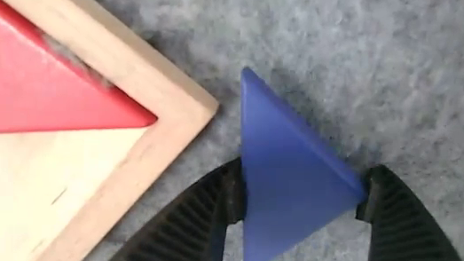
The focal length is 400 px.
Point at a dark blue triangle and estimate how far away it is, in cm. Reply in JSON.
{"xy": [302, 186], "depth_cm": 11.9}
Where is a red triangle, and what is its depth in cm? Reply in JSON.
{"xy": [47, 93], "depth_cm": 10.9}
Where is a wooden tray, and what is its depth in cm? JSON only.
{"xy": [68, 184], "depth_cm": 12.7}
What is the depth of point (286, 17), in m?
0.109
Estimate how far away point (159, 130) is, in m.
0.117
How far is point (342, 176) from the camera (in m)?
0.117
